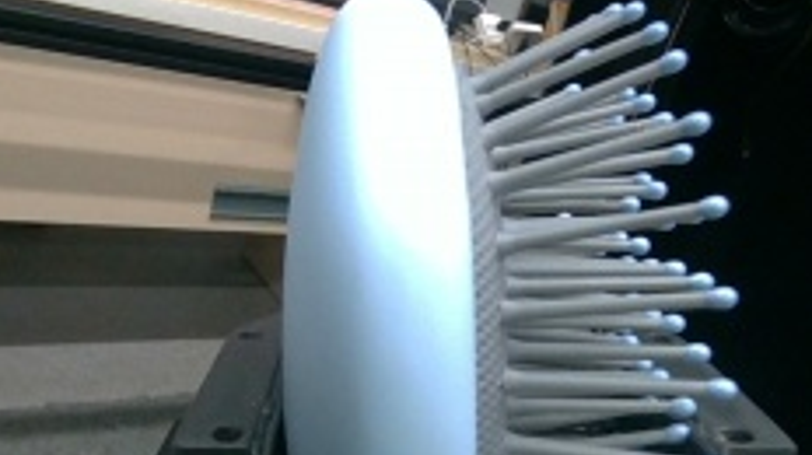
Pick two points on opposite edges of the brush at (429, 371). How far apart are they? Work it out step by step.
Actual size: about 4.4 cm
Opposite edges: (285, 371), (670, 371)
Size in the image = 670 - 285 = 385 px
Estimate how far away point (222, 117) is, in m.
1.29
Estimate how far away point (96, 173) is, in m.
1.25
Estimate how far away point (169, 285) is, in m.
1.83
